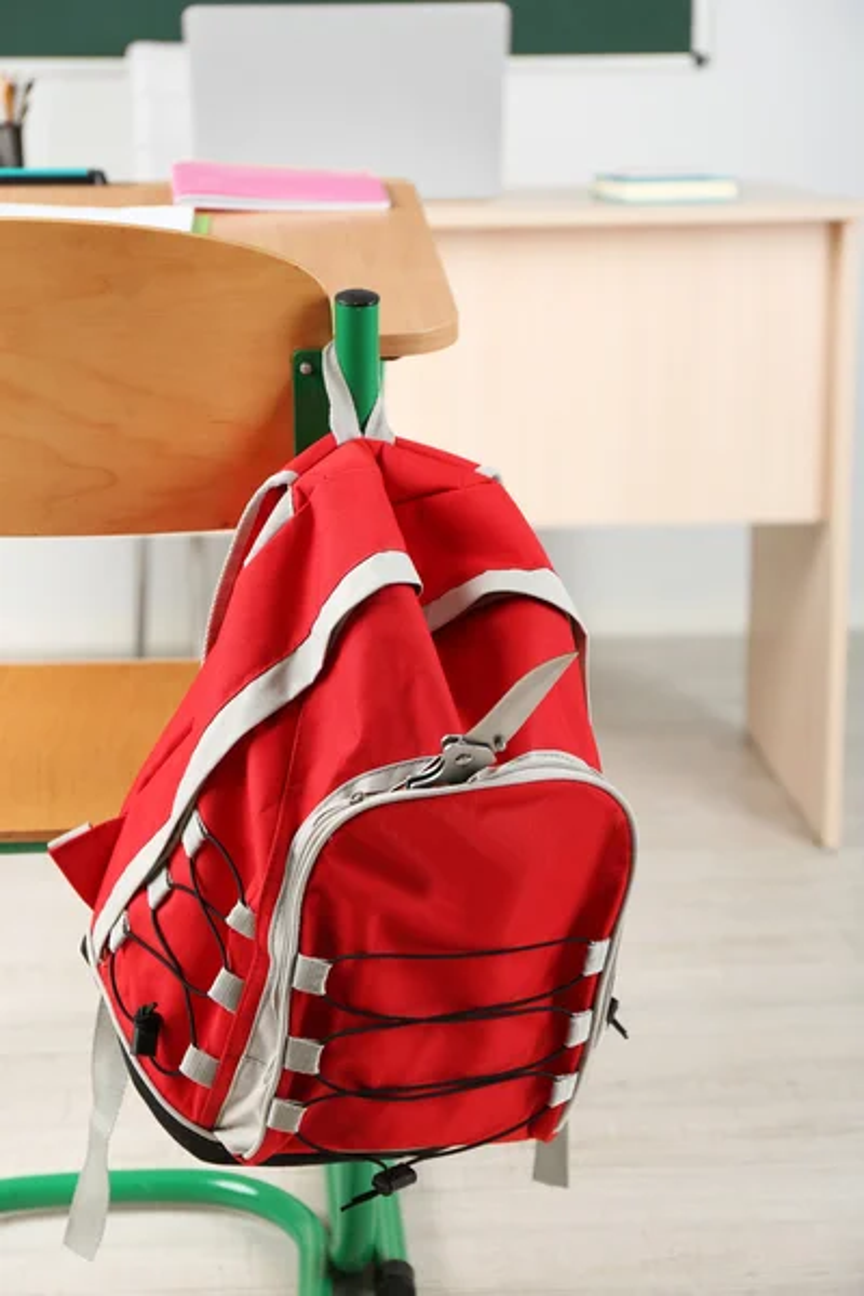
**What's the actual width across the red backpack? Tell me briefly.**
roughly 0.35 m

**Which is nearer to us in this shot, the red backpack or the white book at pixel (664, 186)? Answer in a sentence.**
The closer one is the red backpack.

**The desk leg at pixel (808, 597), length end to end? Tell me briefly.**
around 0.74 m

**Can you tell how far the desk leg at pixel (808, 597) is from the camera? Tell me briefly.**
3.10 m or so.

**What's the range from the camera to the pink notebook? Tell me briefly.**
2.27 m.

